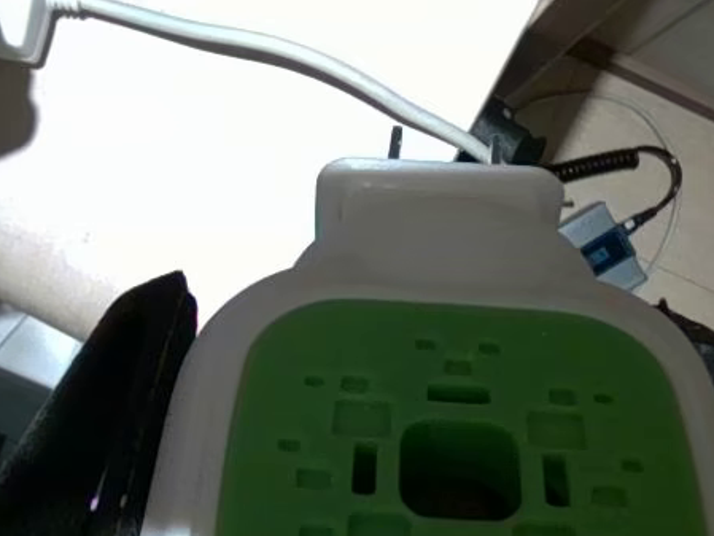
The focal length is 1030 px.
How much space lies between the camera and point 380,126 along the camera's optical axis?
0.41 meters

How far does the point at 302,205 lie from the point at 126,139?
73 mm

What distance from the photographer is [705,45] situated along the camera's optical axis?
0.99 meters

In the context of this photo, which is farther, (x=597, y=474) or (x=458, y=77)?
(x=458, y=77)

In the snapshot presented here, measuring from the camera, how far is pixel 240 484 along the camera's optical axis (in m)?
0.08

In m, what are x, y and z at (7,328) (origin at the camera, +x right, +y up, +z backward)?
(-0.301, -0.053, -0.888)

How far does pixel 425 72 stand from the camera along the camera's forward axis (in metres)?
0.41

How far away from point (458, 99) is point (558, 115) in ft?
2.66

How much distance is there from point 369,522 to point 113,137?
13.73 inches

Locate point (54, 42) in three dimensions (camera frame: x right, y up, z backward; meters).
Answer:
(-0.116, 0.086, -0.407)

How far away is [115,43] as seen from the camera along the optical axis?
409 millimetres

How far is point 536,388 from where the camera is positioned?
0.09m

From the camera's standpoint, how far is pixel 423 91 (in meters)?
0.41

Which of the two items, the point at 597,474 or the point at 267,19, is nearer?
the point at 597,474

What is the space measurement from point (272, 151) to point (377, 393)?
0.33 metres

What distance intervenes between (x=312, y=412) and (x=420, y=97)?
1.096 ft

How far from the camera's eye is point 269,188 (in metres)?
0.41

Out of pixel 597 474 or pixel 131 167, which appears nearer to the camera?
pixel 597 474

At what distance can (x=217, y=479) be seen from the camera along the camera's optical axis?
0.261ft

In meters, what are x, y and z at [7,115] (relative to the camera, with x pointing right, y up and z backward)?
(-0.135, 0.058, -0.406)
